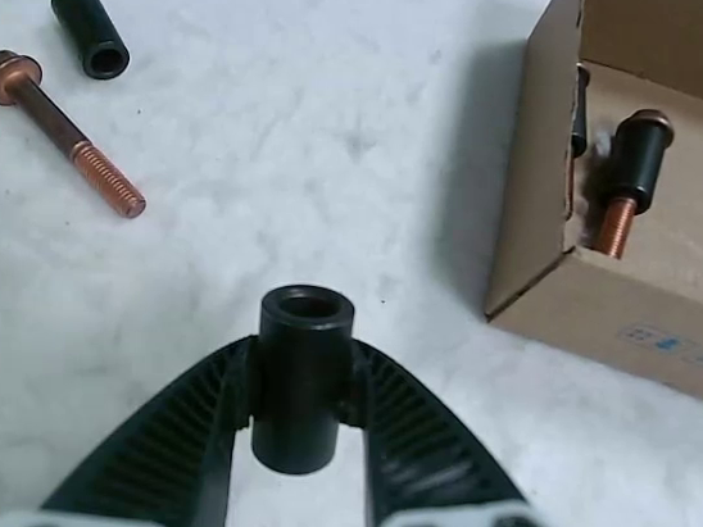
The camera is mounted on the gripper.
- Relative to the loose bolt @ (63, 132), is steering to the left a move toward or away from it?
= toward
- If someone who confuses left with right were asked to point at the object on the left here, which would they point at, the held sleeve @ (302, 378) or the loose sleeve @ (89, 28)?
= the held sleeve
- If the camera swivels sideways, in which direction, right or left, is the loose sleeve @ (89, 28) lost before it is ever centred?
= right
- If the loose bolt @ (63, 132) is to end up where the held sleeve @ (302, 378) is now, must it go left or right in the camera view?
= right
